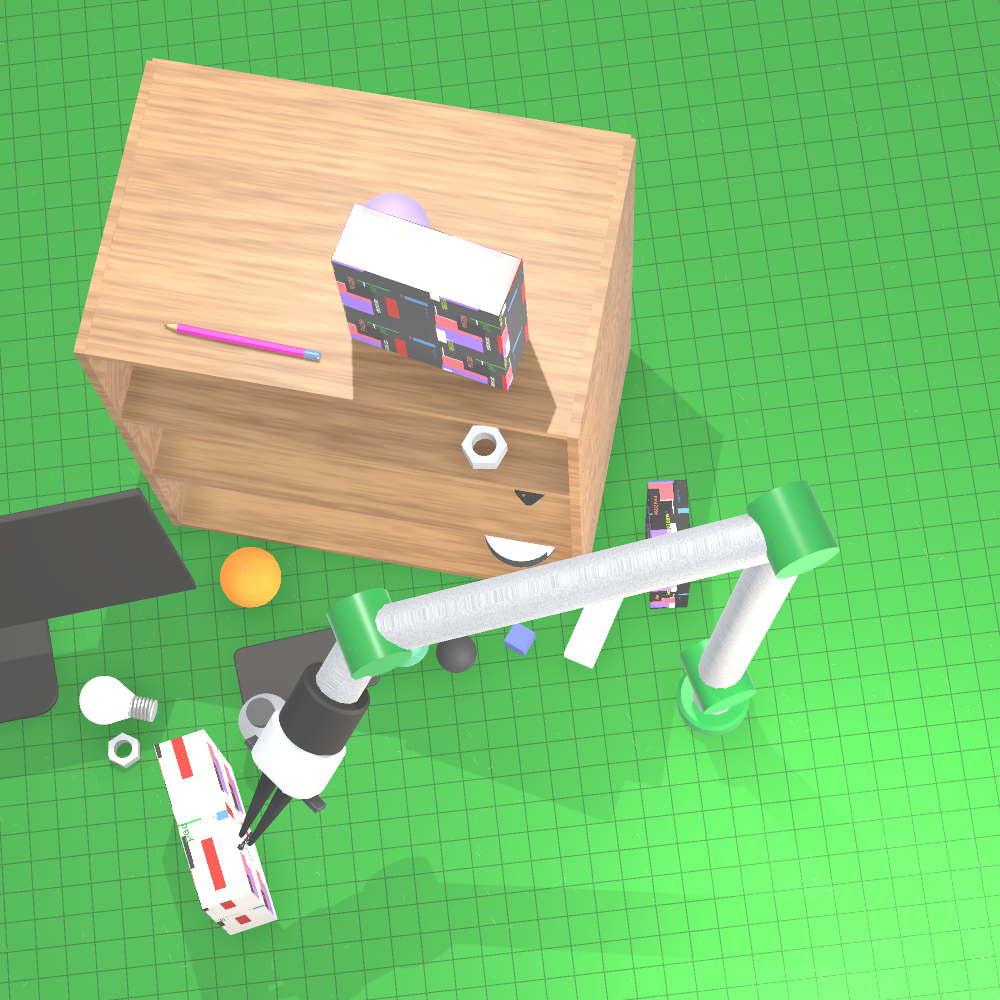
Estimate the real-world distance between the bulb at pixel (x=113, y=702) and the nut at pixel (x=117, y=743). Use a full sentence. The Euclidean distance from the bulb at pixel (x=113, y=702) to the nut at pixel (x=117, y=743) measures 0.05 metres.
What is the true 3D distance from the block at pixel (x=519, y=639) to the pencil at pixel (x=245, y=341)? Use a full sentence. The block at pixel (x=519, y=639) and the pencil at pixel (x=245, y=341) are 0.63 metres apart.
How far away does the nut at pixel (x=117, y=743) sit from the point where this was shot? Use a full sentence. From the look of it, the nut at pixel (x=117, y=743) is 2.89 metres from the camera.
Point (x=228, y=576) and point (x=144, y=712): distance? Tell me briefly. Between point (x=228, y=576) and point (x=144, y=712), the distance is 0.18 metres.
Is the bulb at pixel (x=113, y=702) more in the foreground than the pencil at pixel (x=245, y=341)? Answer yes or no. No
Could you estimate how far the block at pixel (x=519, y=639) is from the camera? Use a full sentence. From where the picture was taken, the block at pixel (x=519, y=639) is about 2.89 metres away.
Give me the direct distance from point (x=520, y=418) to point (x=310, y=608). Use a full sentence. Measured point to point, point (x=520, y=418) and point (x=310, y=608) are 0.63 metres apart.
